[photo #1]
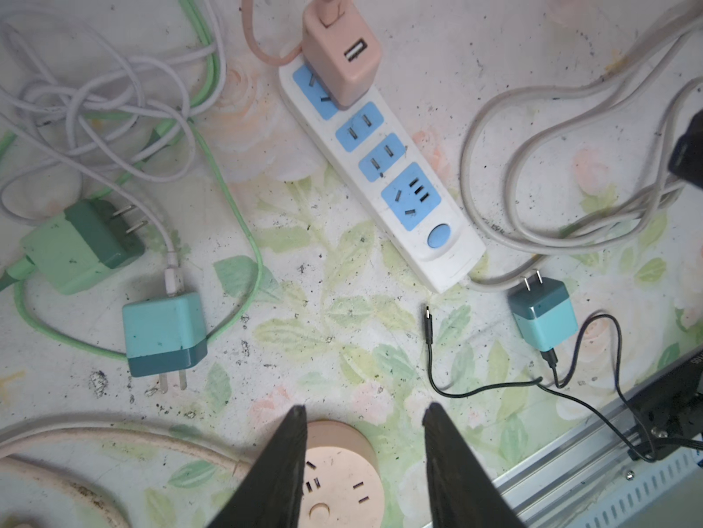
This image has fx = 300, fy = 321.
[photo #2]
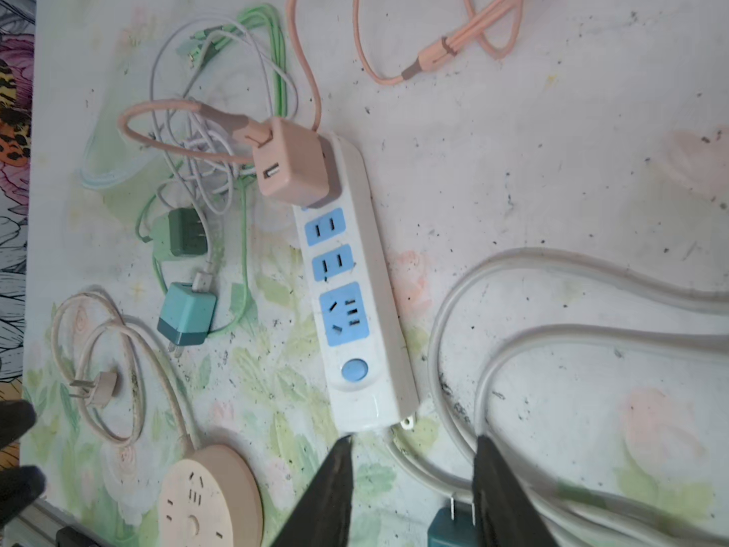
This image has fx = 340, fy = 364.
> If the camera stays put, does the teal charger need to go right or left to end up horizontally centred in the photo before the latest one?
Left
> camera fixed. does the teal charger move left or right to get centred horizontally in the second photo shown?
Right
